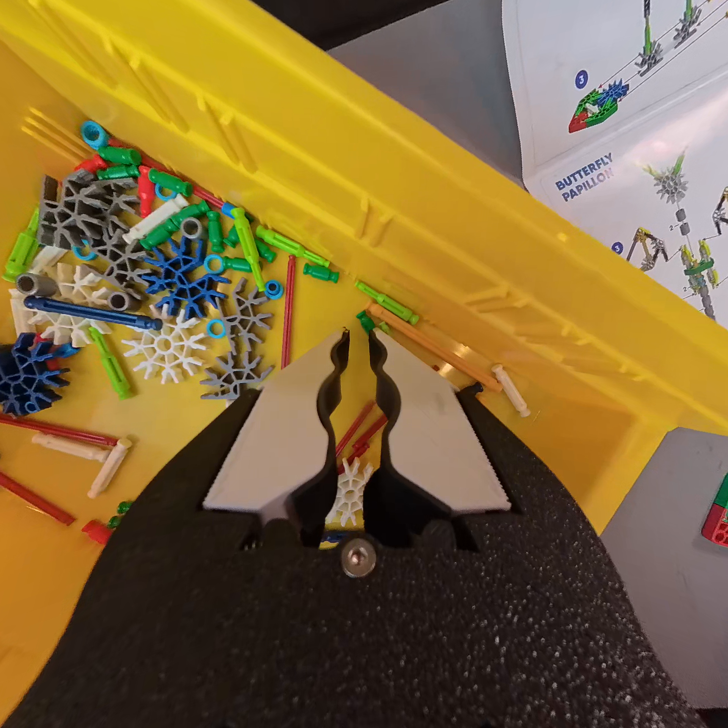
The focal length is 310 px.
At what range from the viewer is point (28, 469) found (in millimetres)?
152

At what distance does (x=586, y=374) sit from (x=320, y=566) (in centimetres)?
11.7

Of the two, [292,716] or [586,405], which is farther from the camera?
[586,405]

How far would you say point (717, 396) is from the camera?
8.6cm

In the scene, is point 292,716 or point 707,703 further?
point 707,703

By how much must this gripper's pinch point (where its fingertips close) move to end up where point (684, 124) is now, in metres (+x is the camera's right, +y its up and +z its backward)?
(0.169, 0.111, -0.008)

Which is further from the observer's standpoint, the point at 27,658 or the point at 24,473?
the point at 24,473

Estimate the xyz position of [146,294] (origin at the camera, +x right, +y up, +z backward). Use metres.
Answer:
(-0.105, 0.034, -0.147)

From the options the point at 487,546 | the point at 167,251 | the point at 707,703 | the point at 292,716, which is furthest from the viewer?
the point at 707,703

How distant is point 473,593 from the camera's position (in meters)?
0.05

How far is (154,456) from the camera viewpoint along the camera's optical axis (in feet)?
0.52

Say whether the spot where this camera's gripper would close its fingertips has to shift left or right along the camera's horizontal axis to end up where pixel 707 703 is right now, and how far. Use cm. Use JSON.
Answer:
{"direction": "right", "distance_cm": 24.3}

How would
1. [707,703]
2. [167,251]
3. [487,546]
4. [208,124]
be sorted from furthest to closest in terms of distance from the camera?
[707,703] > [167,251] > [208,124] > [487,546]

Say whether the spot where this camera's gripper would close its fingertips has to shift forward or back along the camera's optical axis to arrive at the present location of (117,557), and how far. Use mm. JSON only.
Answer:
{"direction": "back", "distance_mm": 97}

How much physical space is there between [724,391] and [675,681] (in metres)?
0.28

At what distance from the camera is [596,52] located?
144mm

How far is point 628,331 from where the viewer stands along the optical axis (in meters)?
0.08

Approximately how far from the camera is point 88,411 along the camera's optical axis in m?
0.15

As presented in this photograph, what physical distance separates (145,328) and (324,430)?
114mm

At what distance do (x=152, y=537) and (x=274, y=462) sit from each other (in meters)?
0.03

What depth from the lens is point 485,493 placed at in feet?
0.22

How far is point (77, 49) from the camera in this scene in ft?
0.27

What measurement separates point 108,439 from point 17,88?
14.1 centimetres

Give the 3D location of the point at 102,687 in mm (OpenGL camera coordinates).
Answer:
(-33, -41, -39)

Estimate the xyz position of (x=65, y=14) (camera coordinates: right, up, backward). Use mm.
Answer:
(-69, 80, -70)

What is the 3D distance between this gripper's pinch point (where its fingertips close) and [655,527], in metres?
0.22

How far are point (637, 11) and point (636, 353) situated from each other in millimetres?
176
